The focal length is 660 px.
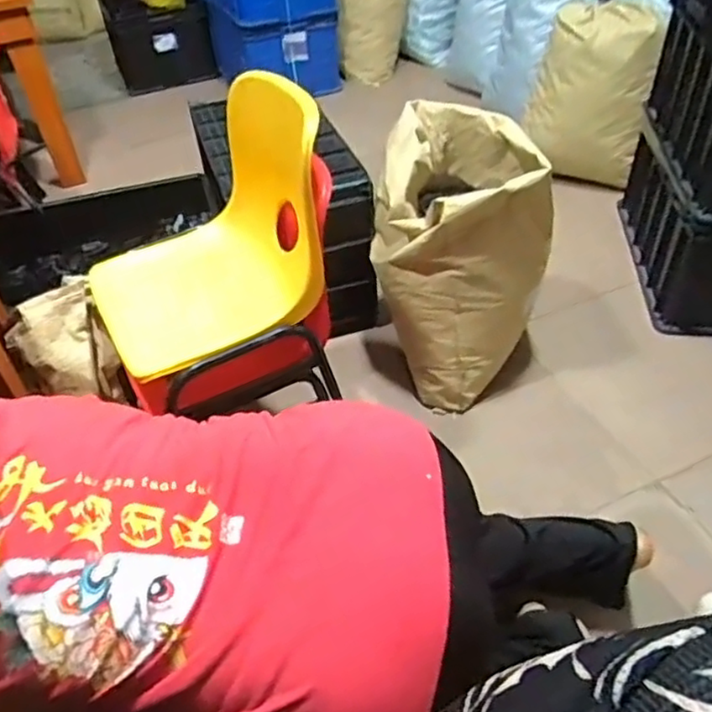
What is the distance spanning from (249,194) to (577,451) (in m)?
0.844

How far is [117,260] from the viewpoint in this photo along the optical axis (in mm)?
1194

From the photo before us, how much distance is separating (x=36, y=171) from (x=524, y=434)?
2.029 metres

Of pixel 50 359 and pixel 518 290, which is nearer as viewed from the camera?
pixel 50 359

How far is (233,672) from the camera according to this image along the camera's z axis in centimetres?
59.3

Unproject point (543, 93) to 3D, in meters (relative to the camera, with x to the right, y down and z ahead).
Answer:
(0.602, -0.842, 2.121)

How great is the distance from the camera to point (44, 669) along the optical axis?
0.604 metres

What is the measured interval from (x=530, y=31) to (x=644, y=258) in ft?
2.920

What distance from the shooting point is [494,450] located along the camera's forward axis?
1.456 m

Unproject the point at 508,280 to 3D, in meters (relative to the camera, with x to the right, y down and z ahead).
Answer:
(0.307, -0.153, 1.332)

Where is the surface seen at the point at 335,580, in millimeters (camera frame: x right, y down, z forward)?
(-20, 214, 626)

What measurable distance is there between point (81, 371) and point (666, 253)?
1357mm

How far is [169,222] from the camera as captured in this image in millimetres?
1685

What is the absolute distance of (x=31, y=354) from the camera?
3.786ft

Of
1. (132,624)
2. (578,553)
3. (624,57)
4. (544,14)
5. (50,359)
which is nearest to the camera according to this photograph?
(132,624)

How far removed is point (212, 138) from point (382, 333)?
0.641m

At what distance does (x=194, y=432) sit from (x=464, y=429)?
850 millimetres

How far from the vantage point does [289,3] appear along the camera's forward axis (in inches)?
102.30

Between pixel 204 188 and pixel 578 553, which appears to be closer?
pixel 578 553

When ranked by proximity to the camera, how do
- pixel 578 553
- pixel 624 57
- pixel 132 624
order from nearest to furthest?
pixel 132 624 → pixel 578 553 → pixel 624 57

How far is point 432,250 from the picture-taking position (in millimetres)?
1258

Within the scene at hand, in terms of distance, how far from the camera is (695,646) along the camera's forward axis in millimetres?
169

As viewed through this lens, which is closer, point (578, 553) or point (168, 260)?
point (578, 553)
